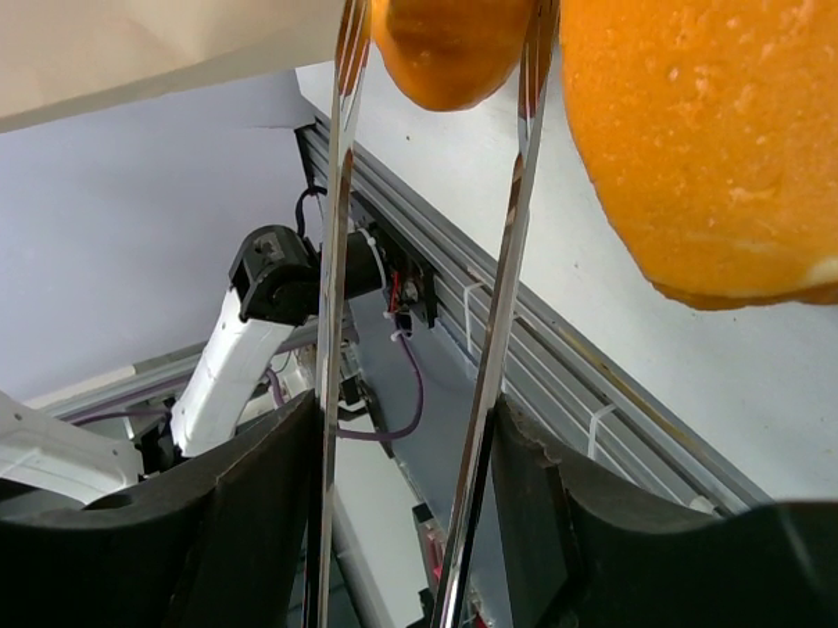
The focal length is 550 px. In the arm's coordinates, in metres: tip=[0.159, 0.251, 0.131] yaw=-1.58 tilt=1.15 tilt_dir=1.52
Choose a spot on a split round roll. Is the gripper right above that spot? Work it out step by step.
Split round roll: pixel (720, 114)
Going straight down, the gripper lands at: (730, 284)
Gap right in the image ≈ 0.027 m
Gap up in the image ≈ 0.086 m
Image right, in the arm's axes = (cos(yaw), sin(yaw)) = (cos(-1.58), sin(-1.58)) = (-0.009, -1.000)
Image up, in the arm's axes = (-sin(yaw), cos(yaw)) = (1.000, -0.009)
Move = gap right × image right + gap up × image up = 0.027 × (-0.009, -1.000) + 0.086 × (1.000, -0.009) = (0.086, -0.028) m
Goal = tip + move = (0.159, 0.251) + (0.086, -0.028) = (0.245, 0.223) m
Length of the move = √(0.086² + (-0.028)²) = 0.090 m
Lined up (within 0.02 m)? 0.090 ≥ 0.02, so no
